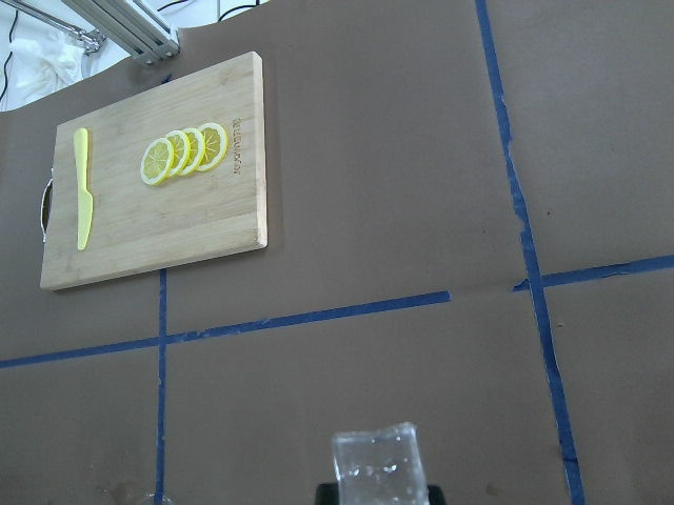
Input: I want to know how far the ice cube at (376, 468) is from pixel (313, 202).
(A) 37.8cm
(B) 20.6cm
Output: (A) 37.8cm
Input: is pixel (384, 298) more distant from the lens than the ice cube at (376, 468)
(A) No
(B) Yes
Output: (B) Yes
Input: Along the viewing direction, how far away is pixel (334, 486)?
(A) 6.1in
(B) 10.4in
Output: (A) 6.1in
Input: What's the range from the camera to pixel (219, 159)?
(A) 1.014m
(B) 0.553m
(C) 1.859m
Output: (B) 0.553m
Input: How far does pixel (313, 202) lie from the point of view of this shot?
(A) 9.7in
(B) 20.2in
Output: (B) 20.2in
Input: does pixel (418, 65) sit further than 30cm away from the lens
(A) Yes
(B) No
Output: (A) Yes
